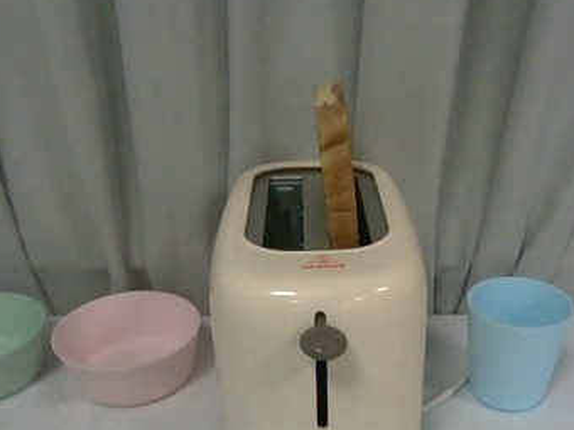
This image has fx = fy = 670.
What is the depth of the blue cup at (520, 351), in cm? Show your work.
Physical size ≈ 10.2 cm
Edges: (520, 277), (520, 410)
Apparent size = 410 - 277 = 133 px
Distance = focal length * physical size / apparent size = 670 * 10.2 / 133 = 51.4 cm
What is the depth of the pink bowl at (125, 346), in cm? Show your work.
Physical size ≈ 11.0 cm
Edges: (53, 349), (194, 349)
Apparent size = 194 - 53 = 141 px
Distance = focal length * physical size / apparent size = 670 * 11.0 / 141 = 52.3 cm
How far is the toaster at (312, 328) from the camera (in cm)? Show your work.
Physical size ≈ 12.0 cm
Edges: (211, 328), (424, 328)
Apparent size = 424 - 211 = 213 px
Distance = focal length * physical size / apparent size = 670 * 12.0 / 213 = 37.7 cm
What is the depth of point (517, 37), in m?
0.483
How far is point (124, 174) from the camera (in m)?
0.542
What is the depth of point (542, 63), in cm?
47.4
